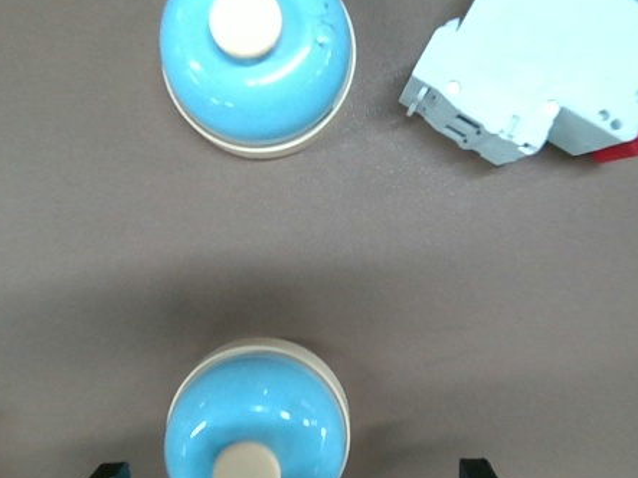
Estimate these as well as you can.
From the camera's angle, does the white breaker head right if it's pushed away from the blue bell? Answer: yes
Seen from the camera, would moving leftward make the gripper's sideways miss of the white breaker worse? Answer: yes
